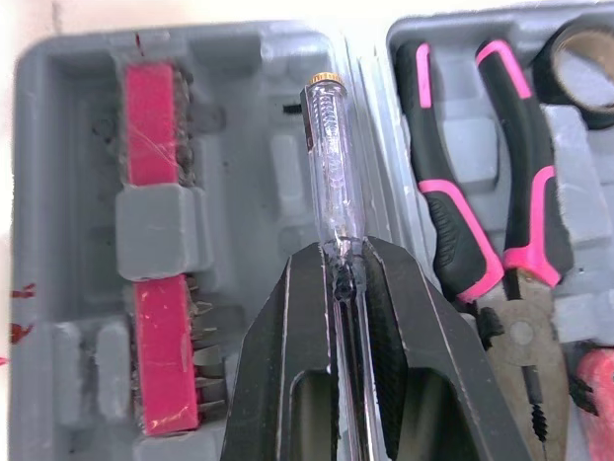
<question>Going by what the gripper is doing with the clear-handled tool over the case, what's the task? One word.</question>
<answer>Sorting</answer>
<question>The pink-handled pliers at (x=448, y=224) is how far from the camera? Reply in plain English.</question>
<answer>About 12.9 centimeters.</answer>
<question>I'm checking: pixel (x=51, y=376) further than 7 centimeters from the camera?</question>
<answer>yes</answer>
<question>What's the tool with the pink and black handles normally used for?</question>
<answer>It's used for gripping, bending or cutting things like wire.</answer>
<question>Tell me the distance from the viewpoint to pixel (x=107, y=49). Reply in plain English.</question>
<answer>Pixel (x=107, y=49) sits about 13.1 centimeters away.</answer>
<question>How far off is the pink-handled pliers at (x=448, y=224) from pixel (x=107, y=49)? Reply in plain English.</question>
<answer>Close to 13.0 centimeters.</answer>
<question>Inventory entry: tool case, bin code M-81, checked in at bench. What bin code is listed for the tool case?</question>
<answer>M-81</answer>
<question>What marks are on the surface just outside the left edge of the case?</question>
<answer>Small red smudges</answer>
